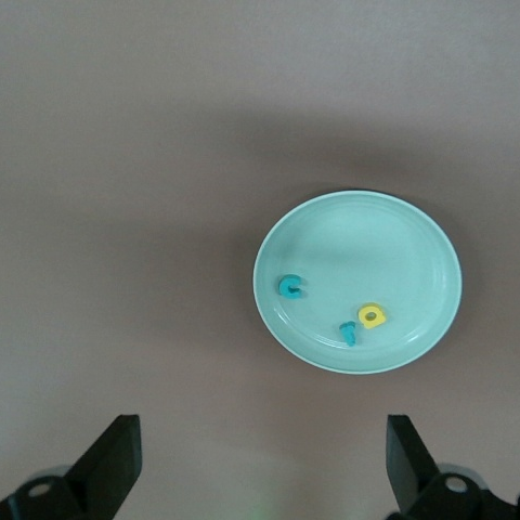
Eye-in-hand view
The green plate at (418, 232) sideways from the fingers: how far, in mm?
129 mm to the right, more or less.
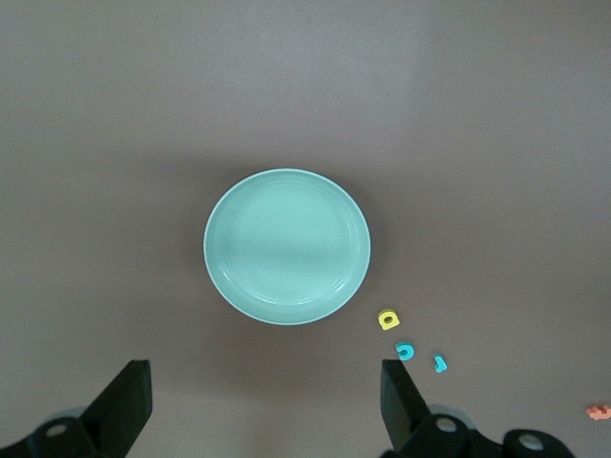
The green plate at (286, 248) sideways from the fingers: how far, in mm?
3 mm to the right, more or less.
